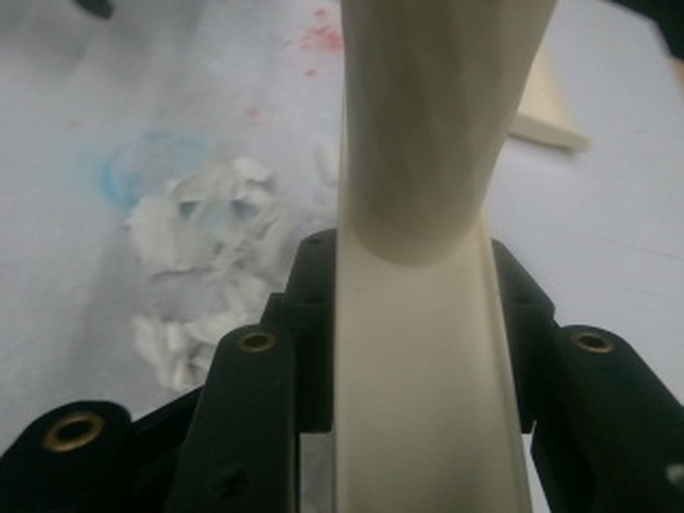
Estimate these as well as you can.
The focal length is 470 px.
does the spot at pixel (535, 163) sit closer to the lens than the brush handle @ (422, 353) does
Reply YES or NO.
NO

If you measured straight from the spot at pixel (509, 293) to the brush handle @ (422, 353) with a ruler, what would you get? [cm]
2.3 centimeters

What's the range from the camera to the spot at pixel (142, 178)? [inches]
7.0 inches

